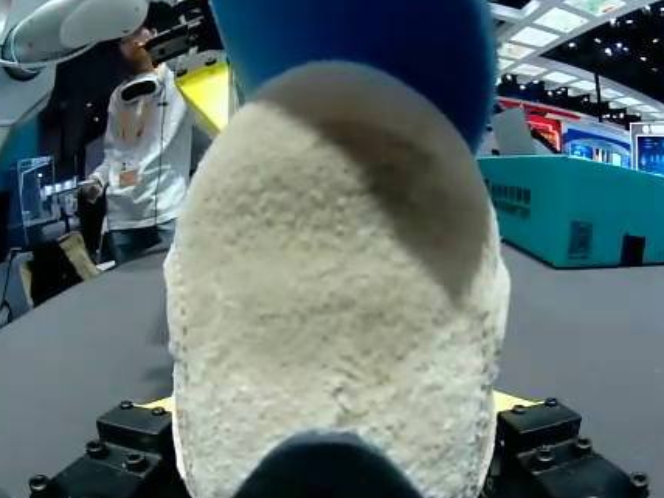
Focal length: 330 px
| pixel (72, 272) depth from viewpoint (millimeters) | 1468 |
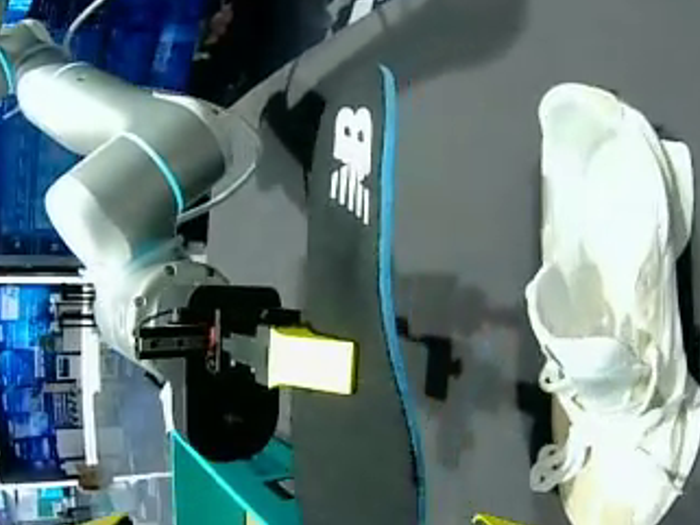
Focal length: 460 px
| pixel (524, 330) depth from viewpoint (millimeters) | 359 |
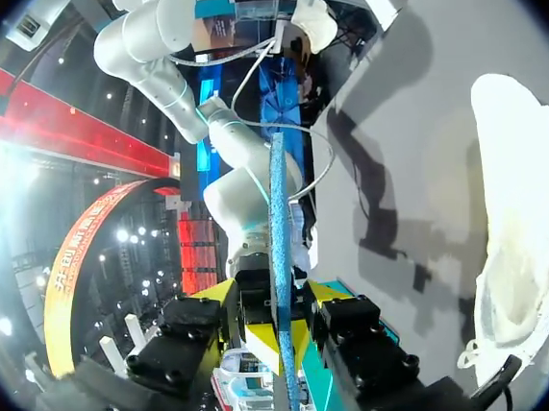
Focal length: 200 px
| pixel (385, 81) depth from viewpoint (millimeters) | 308 |
